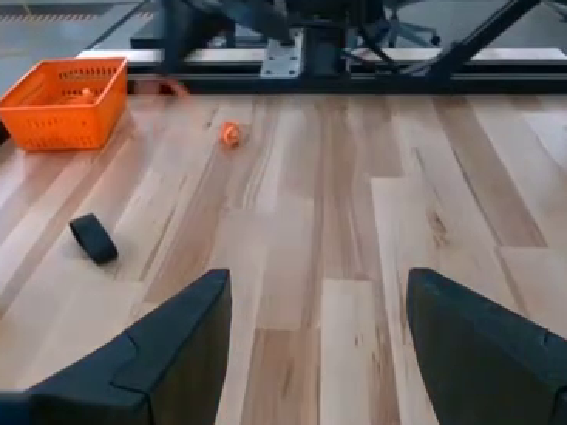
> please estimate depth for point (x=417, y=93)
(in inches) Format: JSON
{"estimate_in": 25.1}
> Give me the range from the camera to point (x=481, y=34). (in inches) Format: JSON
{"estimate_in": 23.5}
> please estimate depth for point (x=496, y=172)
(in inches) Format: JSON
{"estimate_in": 18.9}
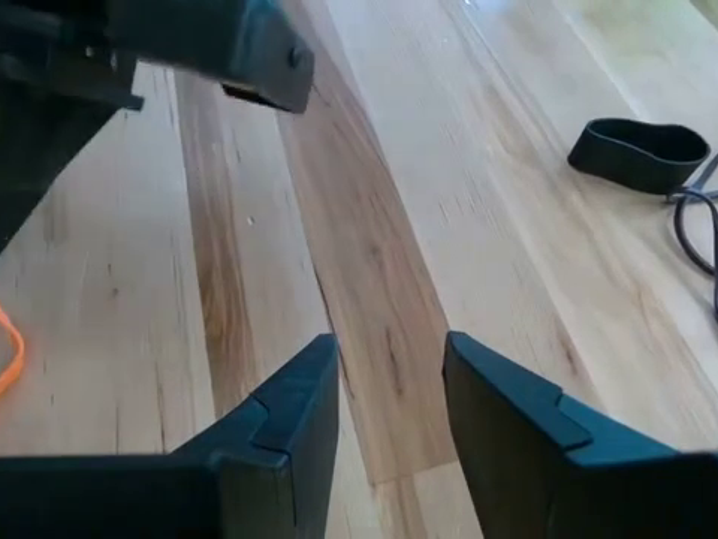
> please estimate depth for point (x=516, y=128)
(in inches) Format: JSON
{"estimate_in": 9.3}
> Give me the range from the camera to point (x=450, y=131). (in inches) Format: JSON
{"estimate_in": 9.1}
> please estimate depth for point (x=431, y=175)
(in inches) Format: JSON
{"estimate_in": 8.6}
